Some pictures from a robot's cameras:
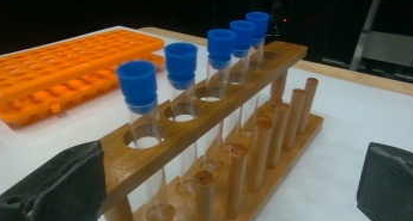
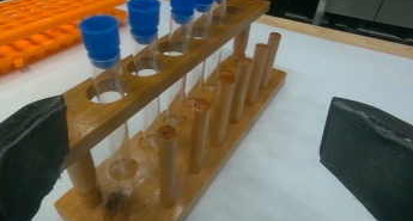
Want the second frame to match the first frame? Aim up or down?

up

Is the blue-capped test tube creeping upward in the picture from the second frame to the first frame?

no

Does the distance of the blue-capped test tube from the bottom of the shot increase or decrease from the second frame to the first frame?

decrease

